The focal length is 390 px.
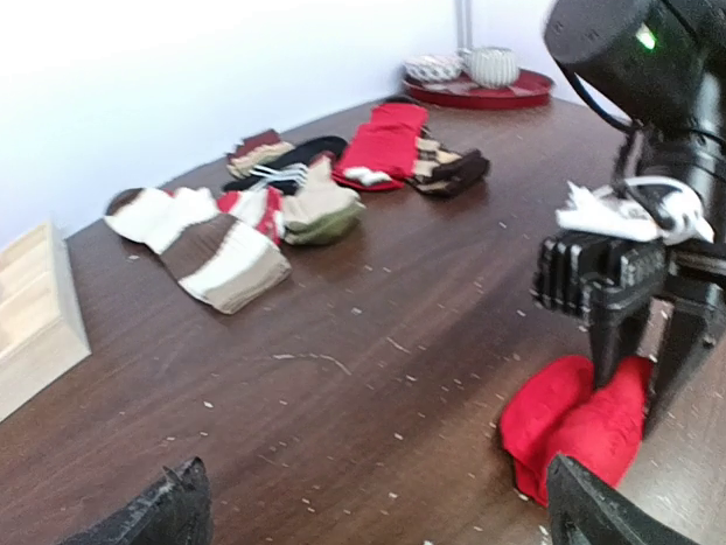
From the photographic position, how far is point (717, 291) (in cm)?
11.7

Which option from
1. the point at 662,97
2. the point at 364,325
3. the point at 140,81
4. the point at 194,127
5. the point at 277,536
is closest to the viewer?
the point at 662,97

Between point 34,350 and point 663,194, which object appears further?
point 34,350

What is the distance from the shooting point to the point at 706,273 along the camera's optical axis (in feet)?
0.410

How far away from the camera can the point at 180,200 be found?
1.339 feet

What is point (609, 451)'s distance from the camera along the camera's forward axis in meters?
0.136

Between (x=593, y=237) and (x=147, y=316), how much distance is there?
0.329 meters

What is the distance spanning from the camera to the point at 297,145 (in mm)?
558

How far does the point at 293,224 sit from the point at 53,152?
39.9 cm

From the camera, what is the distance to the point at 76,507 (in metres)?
0.174

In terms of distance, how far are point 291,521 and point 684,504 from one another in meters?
0.210

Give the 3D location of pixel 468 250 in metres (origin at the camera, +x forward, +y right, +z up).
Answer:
(0.316, 0.087, 0.019)

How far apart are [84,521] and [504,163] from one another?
0.513 m

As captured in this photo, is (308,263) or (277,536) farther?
(308,263)

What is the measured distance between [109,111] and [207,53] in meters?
0.167

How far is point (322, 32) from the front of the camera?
1.943ft

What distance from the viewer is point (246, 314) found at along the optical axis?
0.291 m

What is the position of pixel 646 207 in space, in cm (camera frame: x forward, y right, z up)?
(10.6, 9.4, 2.3)

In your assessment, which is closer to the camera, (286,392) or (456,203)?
(286,392)

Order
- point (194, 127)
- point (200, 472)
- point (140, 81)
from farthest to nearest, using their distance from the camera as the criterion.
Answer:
point (194, 127) → point (140, 81) → point (200, 472)

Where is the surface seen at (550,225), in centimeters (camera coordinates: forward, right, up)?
(32.9, 17.0, 4.3)

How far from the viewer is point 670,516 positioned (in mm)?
131

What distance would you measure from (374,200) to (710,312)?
1.054ft
